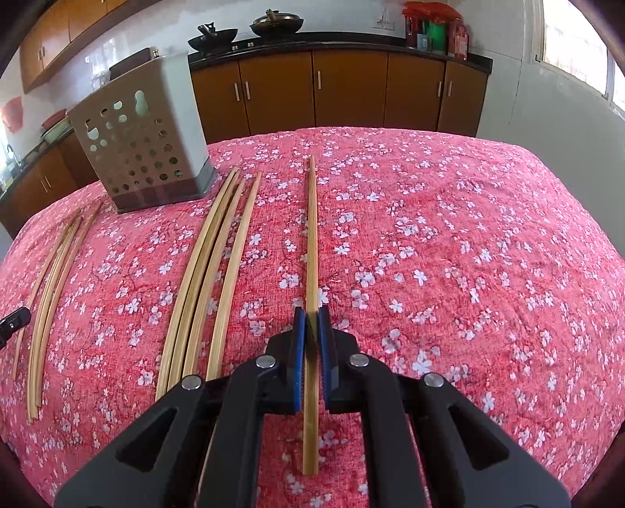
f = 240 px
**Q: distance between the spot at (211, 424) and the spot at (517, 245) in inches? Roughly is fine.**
10

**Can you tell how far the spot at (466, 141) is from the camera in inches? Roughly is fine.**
12

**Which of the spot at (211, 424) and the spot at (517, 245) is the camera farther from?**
spot at (517, 245)

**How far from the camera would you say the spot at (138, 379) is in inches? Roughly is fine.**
4

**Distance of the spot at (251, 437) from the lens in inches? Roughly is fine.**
2

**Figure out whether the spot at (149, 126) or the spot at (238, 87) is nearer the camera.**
spot at (149, 126)

